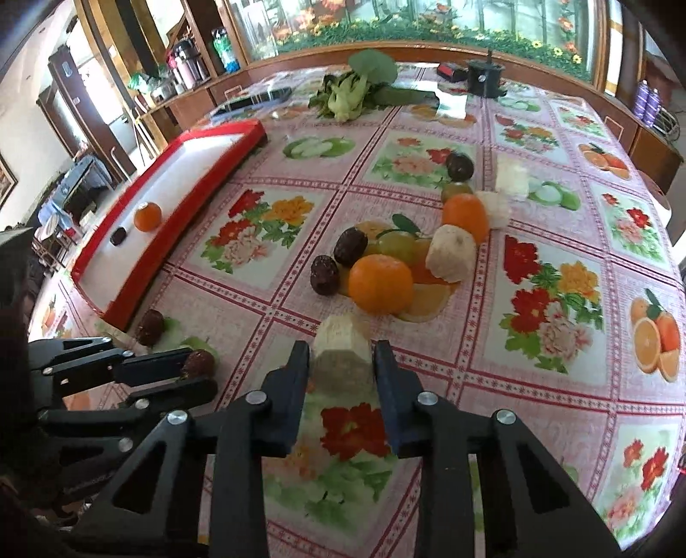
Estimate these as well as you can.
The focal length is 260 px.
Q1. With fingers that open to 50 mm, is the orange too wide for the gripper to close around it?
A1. nope

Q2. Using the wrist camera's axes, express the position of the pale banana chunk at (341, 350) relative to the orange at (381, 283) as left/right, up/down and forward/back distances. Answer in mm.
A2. 21 left; 28 down; 27 back

